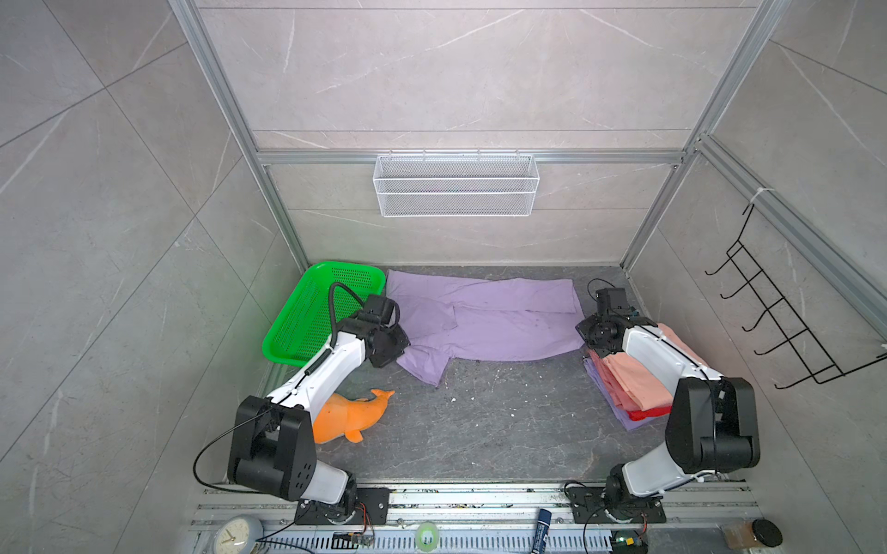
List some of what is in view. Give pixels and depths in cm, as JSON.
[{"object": "black wire hook rack", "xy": [743, 257], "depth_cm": 75.9}, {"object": "lavender folded shirt in stack", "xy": [632, 427], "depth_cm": 85.8}, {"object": "white analog clock", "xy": [244, 534], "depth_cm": 68.1}]
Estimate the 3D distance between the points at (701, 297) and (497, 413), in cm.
64.4
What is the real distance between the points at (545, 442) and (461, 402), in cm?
23.3
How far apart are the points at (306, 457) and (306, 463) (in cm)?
1.1
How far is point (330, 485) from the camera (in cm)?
59.9
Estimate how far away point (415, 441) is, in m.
0.845
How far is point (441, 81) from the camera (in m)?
0.801
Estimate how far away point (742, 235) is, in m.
0.769
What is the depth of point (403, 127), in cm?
88.3
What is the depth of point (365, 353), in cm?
61.5
